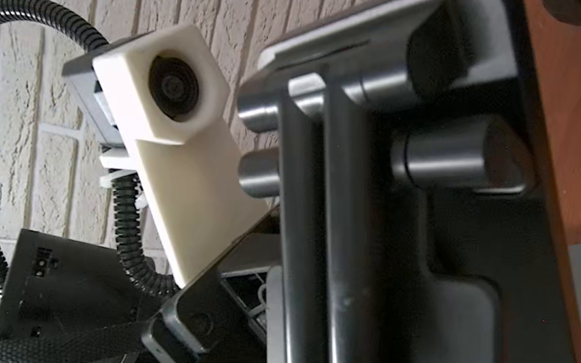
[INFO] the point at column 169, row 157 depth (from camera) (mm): 188
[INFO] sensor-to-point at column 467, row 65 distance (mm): 86
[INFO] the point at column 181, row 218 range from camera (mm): 189
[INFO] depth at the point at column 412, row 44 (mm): 77
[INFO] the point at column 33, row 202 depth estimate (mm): 701
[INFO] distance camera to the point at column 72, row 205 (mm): 713
